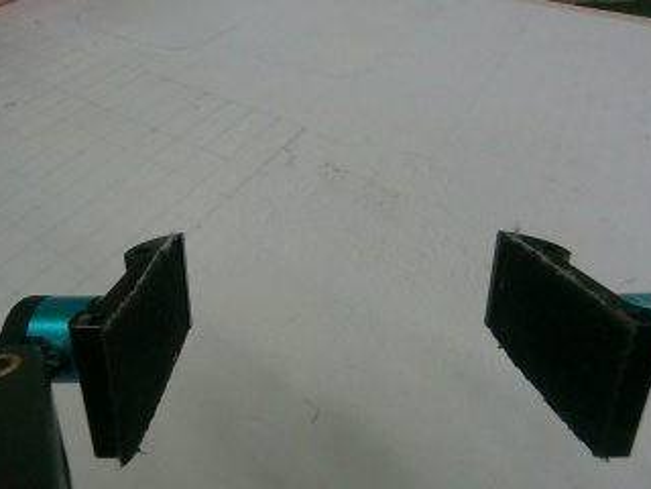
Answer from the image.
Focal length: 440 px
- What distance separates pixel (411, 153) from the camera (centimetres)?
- 24.5 cm
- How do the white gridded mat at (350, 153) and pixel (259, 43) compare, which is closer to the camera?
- the white gridded mat at (350, 153)
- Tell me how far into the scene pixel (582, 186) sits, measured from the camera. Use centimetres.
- 23.2 cm
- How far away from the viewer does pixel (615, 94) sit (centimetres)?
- 29.2 cm
